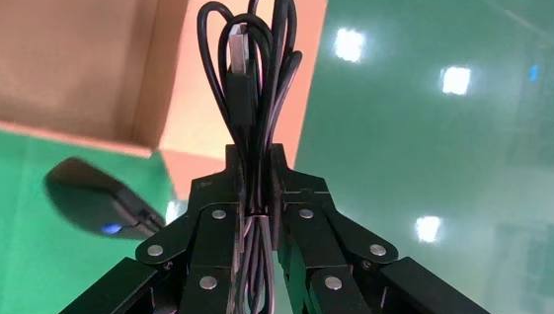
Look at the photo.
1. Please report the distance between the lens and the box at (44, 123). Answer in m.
It's roughly 0.38 m from the lens.
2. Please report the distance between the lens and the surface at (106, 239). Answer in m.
It's roughly 0.43 m from the lens.
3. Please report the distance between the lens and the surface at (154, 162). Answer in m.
It's roughly 0.45 m from the lens.
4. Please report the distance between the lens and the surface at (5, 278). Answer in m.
It's roughly 0.37 m from the lens.
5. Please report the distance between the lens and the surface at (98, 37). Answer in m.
It's roughly 0.40 m from the lens.
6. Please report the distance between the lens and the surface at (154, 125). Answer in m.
It's roughly 0.41 m from the lens.
